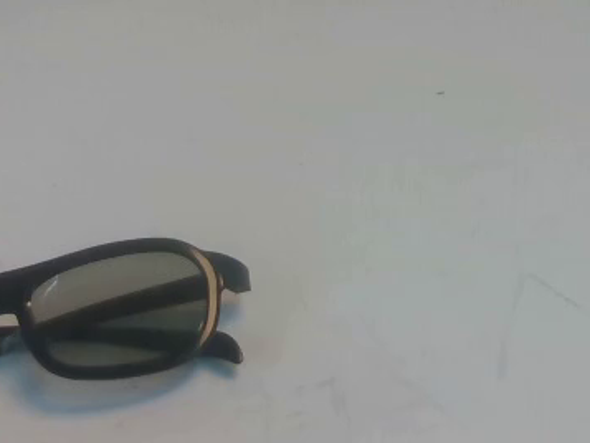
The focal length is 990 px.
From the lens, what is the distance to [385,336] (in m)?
0.318

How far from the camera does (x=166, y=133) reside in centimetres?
42.8

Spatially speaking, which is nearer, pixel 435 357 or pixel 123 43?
pixel 435 357

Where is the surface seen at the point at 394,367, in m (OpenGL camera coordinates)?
(0.031, -0.046, -0.307)

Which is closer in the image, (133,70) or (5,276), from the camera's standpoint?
(5,276)

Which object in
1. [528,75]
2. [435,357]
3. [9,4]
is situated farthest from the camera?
[9,4]

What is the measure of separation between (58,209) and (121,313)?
0.097m

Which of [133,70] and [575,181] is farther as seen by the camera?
[133,70]

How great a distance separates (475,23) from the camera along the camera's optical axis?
0.468 meters

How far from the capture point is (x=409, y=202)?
37.0 cm

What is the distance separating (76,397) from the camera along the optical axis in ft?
1.030

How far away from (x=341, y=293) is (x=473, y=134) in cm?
10.3

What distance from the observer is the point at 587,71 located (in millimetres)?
424

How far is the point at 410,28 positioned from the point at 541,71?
0.239 ft

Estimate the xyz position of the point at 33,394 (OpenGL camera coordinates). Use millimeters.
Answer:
(-82, -55, -317)

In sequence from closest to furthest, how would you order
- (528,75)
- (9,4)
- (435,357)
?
(435,357)
(528,75)
(9,4)

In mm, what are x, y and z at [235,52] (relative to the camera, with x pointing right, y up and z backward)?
(-28, 80, -476)

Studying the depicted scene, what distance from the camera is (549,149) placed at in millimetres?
385

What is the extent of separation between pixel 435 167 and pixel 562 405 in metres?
0.126

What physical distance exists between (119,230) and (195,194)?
0.033 m

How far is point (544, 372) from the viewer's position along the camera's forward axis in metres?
0.297

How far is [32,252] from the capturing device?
37.5 centimetres

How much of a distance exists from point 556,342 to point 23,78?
29.0 cm
